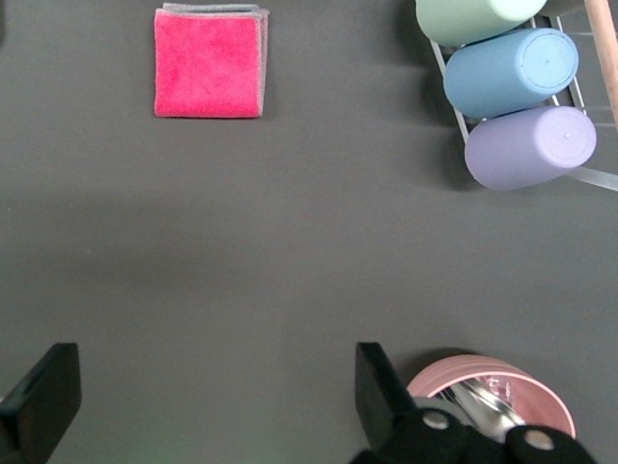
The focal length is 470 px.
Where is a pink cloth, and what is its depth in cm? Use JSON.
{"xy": [209, 48], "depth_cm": 51.2}
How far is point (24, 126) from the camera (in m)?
0.56
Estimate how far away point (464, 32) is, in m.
0.41
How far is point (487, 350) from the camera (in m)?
0.59
